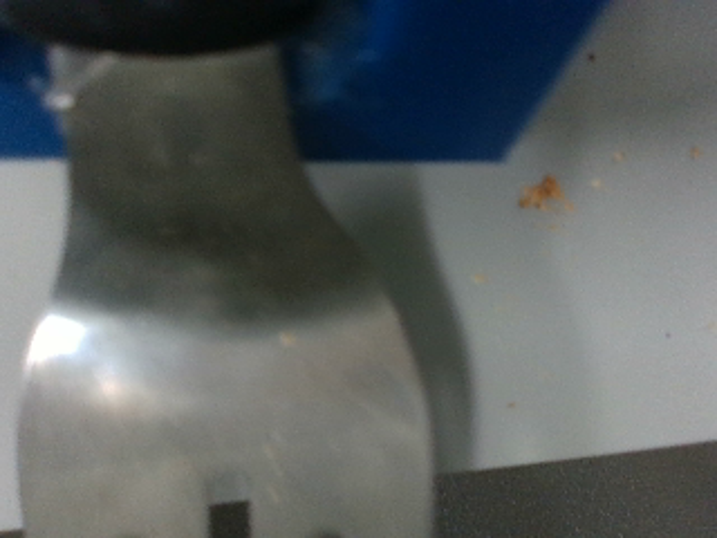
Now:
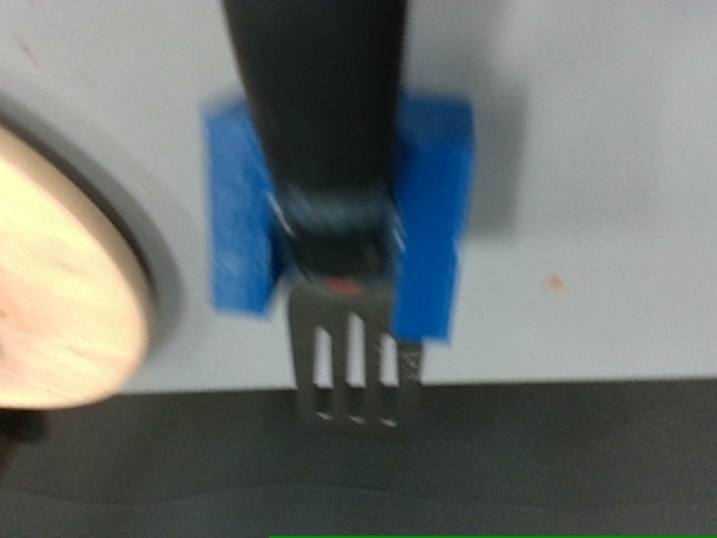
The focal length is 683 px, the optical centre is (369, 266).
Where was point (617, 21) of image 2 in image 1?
out of view
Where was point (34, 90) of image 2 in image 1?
out of view
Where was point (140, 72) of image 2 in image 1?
out of view
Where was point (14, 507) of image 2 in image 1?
out of view
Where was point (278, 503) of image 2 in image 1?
out of view
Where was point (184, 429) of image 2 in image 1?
out of view
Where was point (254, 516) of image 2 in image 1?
out of view
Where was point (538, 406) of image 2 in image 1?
out of view
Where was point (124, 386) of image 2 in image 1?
out of view
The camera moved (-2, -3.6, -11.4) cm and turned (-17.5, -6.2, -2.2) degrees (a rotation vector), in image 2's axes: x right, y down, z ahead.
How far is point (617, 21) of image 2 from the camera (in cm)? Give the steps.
Match in image 1: out of view, so can't triangulate
Estimated depth ≈ 14.3 cm
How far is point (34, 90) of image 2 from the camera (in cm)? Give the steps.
Match in image 1: out of view, so can't triangulate
Estimated depth ≈ 17.0 cm
